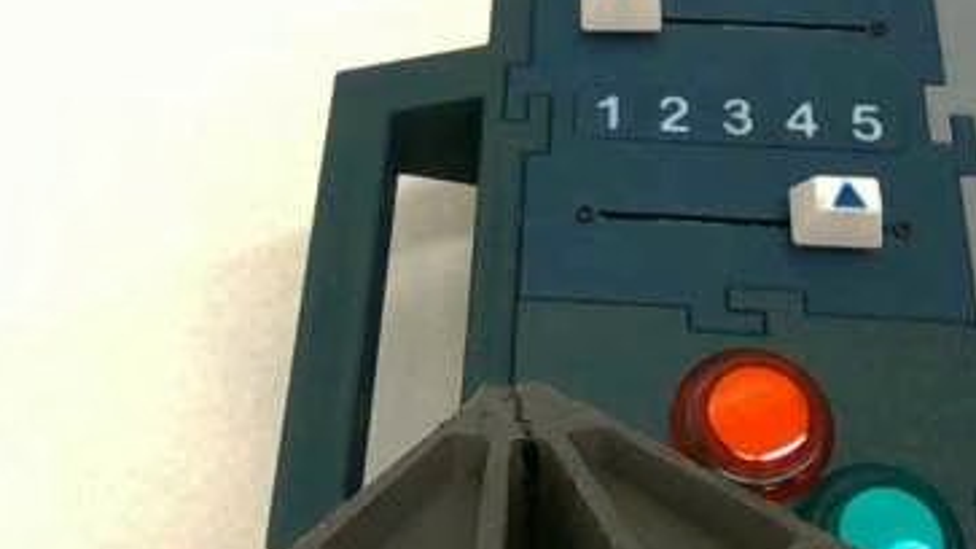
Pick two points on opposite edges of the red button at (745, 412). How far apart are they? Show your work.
Actual size ≈ 3.2 cm
Edge pixels: (684, 380), (830, 456)
Size in pixels = sqrt((830 - 684)^2 + (456 - 380)^2) = 165 px
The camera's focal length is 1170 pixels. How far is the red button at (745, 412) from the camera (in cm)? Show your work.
Distance from the camera = focal length * actual size / size in pixels = 1170 * 3.2 / 165 = 22.7 cm
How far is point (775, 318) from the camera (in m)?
0.25
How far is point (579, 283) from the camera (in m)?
0.26
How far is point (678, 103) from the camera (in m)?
0.28
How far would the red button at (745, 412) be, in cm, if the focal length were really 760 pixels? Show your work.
Distance from the camera = focal length * actual size / size in pixels = 760 * 3.2 / 165 = 14.7 cm
